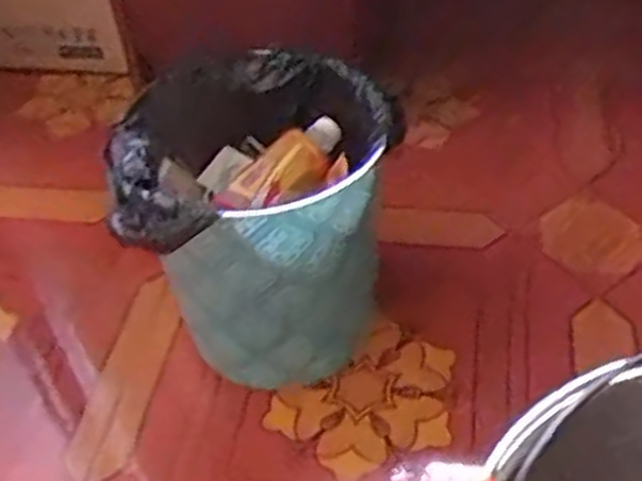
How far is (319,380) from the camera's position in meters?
0.832

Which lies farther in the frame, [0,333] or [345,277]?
[0,333]

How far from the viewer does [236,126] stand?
32.02 inches

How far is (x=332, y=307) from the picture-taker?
786mm

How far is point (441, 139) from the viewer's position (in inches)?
44.38

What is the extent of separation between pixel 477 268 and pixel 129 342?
406 millimetres

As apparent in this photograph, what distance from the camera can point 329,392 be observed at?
0.817 m

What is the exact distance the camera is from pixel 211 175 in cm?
83.0

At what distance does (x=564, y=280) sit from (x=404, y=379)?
23.7 cm

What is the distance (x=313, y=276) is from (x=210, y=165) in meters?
0.178

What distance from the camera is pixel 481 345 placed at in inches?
33.86

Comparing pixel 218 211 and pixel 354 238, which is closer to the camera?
pixel 218 211

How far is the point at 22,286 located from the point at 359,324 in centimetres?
41.0

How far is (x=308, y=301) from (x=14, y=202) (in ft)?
1.579

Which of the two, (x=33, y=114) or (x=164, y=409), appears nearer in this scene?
(x=164, y=409)

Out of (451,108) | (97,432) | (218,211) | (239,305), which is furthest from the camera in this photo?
(451,108)

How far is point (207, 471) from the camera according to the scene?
77.0cm

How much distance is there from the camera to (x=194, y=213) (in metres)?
0.630

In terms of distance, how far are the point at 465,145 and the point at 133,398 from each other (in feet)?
2.004

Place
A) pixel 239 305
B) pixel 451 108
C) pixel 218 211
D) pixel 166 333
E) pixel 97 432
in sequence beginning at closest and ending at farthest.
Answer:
pixel 218 211 < pixel 239 305 < pixel 97 432 < pixel 166 333 < pixel 451 108

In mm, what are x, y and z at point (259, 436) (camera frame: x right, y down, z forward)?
(-61, 194, 794)

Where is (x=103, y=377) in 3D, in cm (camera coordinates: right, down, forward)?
(-23.2, 14.6, 86.7)

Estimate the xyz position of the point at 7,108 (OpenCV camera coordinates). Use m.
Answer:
(-0.455, -0.193, 1.186)
